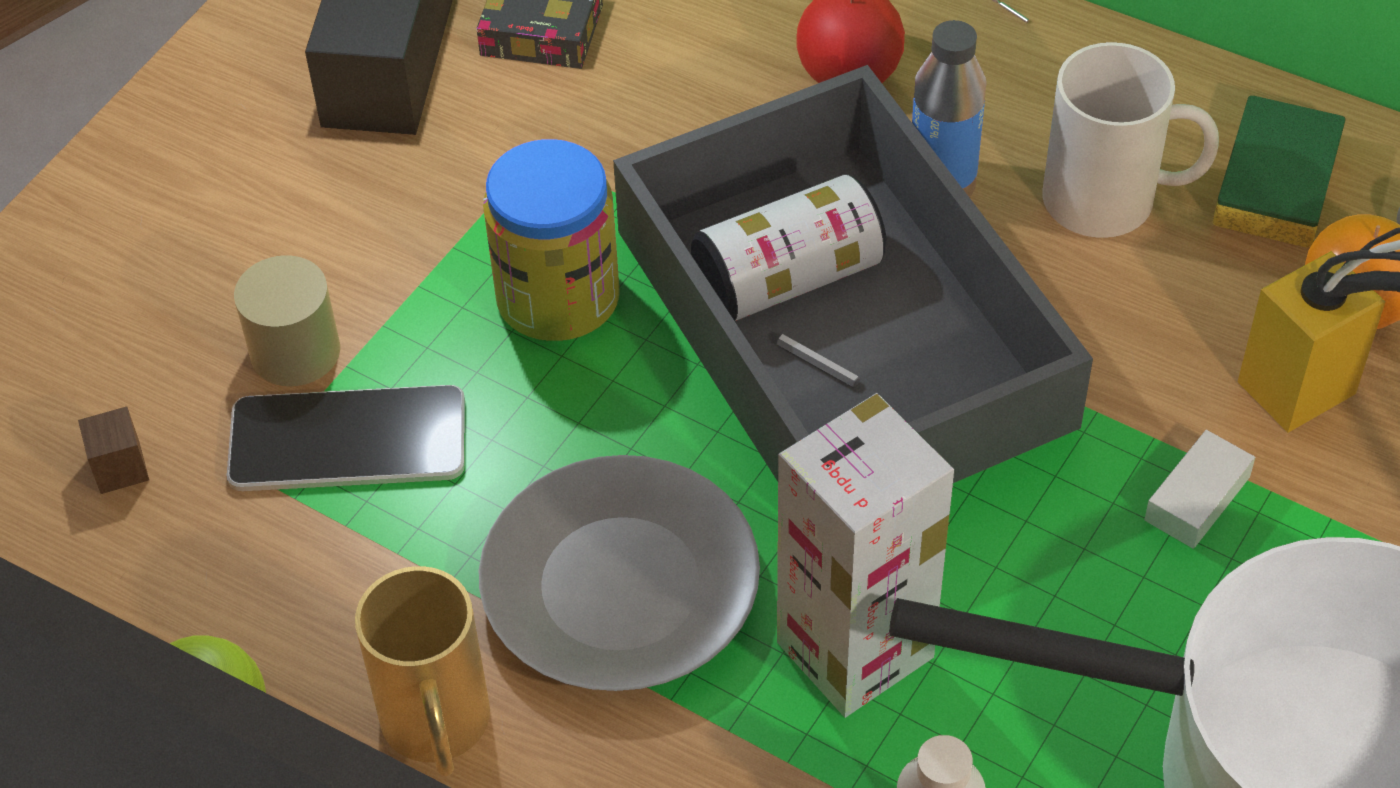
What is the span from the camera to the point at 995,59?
1819mm

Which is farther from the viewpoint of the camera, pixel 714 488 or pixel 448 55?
pixel 448 55

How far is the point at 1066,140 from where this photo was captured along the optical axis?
5.427 feet

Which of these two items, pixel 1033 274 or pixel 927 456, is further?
pixel 1033 274

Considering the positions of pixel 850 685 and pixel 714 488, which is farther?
pixel 714 488

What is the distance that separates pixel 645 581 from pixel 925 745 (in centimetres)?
27.0

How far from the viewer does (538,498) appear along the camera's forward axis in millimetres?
1559

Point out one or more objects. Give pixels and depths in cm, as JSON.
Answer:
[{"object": "mug", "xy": [429, 689], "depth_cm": 138.0}, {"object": "block", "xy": [1199, 488], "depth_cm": 154.5}]

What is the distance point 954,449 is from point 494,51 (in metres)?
0.52

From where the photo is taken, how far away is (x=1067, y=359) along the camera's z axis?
1.55 metres

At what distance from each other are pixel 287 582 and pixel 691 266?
1.101ft

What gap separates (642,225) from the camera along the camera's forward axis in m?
1.65

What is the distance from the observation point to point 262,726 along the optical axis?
856 millimetres

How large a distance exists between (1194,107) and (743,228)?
1.053 ft

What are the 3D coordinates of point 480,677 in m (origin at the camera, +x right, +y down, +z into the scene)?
(-0.131, 0.169, 1.437)

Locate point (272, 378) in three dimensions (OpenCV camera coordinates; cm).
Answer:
(-29.1, -1.1, 163.8)

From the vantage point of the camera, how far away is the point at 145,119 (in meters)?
1.80

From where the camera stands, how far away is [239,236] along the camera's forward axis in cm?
172.6
